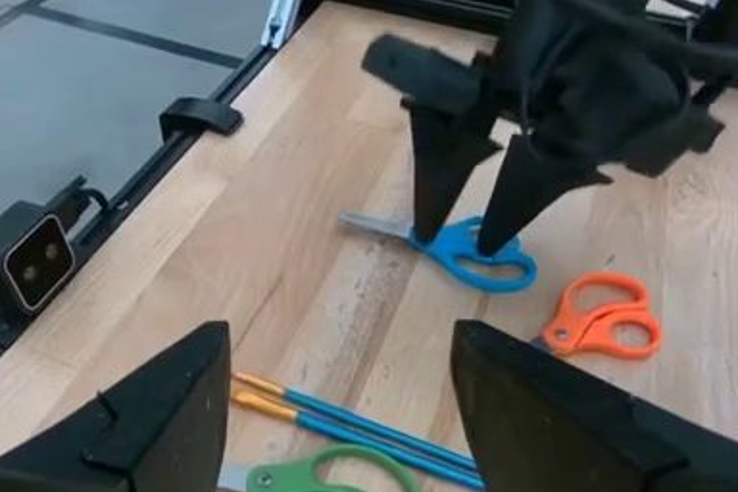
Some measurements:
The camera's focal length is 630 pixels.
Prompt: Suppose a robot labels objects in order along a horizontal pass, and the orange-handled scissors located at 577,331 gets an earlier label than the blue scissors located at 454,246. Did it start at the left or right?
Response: right

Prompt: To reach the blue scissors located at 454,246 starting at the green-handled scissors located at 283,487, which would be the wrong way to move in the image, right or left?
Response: left

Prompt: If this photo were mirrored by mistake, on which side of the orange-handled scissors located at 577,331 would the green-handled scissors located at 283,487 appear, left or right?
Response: right

